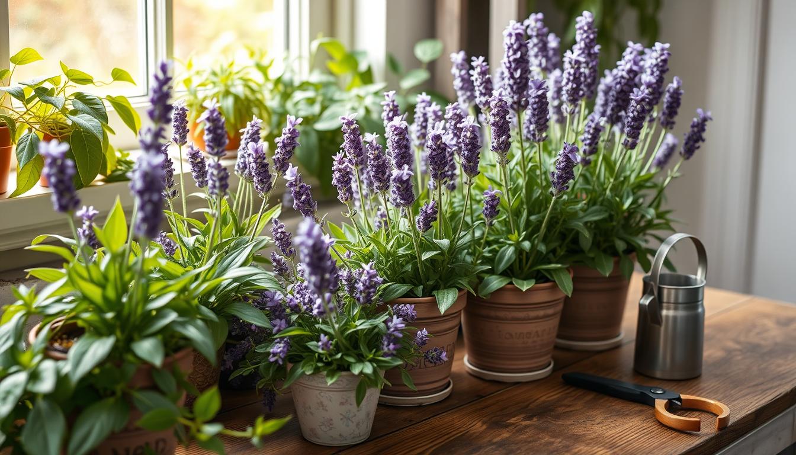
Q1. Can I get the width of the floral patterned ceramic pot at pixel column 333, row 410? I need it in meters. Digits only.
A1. 0.09

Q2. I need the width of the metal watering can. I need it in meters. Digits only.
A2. 0.08

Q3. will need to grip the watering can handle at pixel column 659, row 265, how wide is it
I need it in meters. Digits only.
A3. 0.07

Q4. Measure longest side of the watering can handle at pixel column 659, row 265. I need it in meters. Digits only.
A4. 0.11

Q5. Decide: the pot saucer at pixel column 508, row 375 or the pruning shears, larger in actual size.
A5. pruning shears

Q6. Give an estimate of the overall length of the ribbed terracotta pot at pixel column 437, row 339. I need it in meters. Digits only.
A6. 0.14

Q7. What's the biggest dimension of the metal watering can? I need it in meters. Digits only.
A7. 0.18

